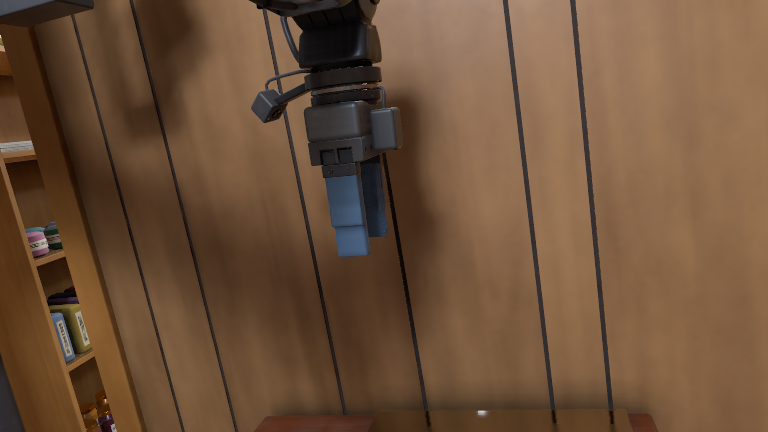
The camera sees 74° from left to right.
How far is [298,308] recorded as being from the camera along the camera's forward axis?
2.541ft

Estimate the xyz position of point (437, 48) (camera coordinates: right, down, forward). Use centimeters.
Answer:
(6.7, -21.1, 64.3)

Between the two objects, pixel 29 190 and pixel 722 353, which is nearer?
pixel 722 353

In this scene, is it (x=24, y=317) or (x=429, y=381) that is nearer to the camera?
(x=429, y=381)

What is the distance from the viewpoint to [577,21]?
59.8cm

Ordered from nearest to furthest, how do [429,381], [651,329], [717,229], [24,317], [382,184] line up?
[382,184] < [717,229] < [651,329] < [429,381] < [24,317]

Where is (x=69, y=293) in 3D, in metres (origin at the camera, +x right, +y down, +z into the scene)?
(-1.176, 0.290, 1.912)

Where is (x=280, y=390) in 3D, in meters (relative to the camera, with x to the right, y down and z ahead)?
(-0.165, 0.279, 0.816)

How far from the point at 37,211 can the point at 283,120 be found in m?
1.745

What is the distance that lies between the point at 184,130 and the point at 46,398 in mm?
1433

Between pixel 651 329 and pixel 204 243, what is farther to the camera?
pixel 204 243

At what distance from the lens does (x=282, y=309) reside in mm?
782

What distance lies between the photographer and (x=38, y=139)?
2.648 feet

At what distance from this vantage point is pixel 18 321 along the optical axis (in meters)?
1.636

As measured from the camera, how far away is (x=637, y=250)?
2.094ft

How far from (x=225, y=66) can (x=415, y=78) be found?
27.1 centimetres

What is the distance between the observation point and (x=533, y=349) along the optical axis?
0.699 metres

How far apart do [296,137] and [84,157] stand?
364 millimetres

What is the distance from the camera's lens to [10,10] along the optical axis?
514 millimetres

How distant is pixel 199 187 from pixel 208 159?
47 millimetres

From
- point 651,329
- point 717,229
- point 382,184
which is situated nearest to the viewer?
point 382,184

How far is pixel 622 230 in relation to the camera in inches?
25.09

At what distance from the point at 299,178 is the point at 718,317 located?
572 millimetres
